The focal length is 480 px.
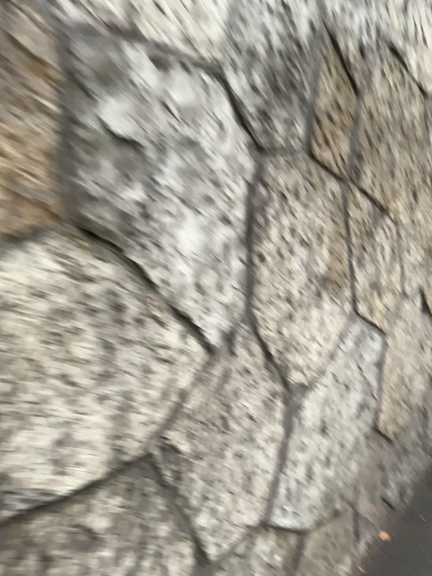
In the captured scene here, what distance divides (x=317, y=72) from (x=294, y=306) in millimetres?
549

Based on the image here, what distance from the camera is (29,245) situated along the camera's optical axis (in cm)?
62

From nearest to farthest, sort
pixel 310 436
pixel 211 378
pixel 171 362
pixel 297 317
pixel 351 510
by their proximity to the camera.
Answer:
pixel 171 362
pixel 211 378
pixel 297 317
pixel 310 436
pixel 351 510

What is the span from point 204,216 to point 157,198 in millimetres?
122

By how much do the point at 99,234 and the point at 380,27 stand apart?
43.6 inches

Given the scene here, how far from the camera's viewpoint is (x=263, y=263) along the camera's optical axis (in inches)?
40.6

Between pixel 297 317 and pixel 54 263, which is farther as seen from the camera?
pixel 297 317

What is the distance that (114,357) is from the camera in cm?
75

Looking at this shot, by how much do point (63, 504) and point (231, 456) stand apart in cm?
40

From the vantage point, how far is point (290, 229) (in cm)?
109

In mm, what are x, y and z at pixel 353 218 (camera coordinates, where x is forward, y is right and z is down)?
(1329, 385, -176)

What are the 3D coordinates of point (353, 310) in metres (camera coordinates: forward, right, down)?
(1.39, 0.40, 0.08)

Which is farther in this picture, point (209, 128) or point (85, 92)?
point (209, 128)

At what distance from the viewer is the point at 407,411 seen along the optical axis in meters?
1.66

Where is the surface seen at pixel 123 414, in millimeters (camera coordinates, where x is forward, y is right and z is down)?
(771, -147, 214)

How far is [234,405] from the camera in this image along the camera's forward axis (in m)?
1.00

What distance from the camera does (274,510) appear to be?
3.94ft

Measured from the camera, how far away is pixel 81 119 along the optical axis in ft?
2.14

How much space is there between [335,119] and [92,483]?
990mm

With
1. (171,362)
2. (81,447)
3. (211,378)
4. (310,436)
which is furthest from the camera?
(310,436)

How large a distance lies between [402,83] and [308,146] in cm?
64

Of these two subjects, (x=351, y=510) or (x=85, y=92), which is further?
(x=351, y=510)

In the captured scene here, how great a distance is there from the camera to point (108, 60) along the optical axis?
2.21 feet
